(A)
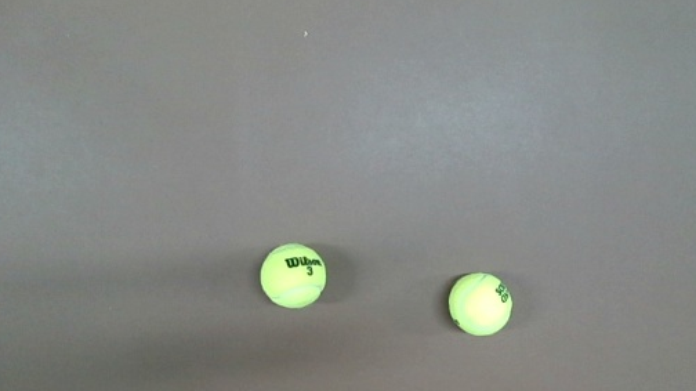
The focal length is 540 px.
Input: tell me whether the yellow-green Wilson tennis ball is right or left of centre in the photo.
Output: right
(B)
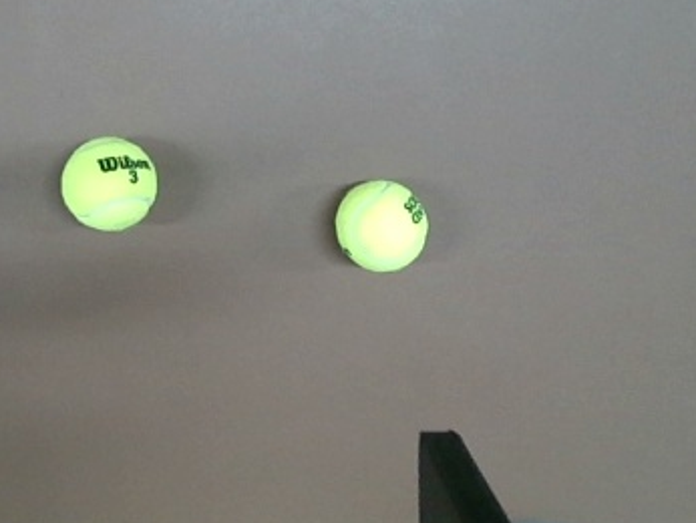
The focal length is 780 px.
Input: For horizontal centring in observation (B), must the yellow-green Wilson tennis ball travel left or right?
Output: right
